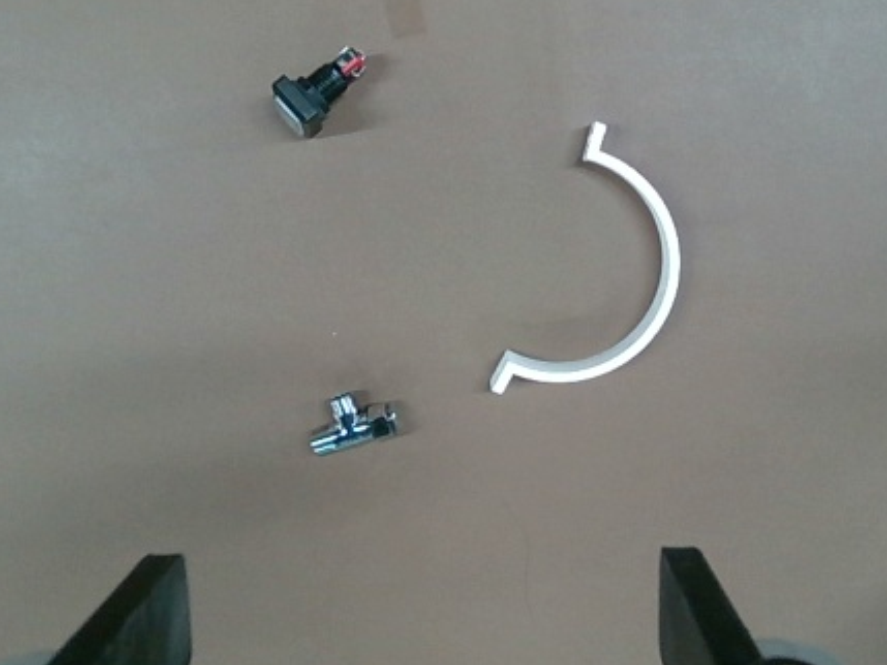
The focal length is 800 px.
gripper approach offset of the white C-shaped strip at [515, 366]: 15.1 inches.
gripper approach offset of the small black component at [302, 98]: 13.8 inches.
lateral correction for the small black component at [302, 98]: Left.
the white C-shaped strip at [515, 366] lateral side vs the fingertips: Right.
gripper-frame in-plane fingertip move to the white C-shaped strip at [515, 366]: Right 1.4 inches and down 1.6 inches.
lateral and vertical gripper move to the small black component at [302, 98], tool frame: Left 3.9 inches and up 5.4 inches.
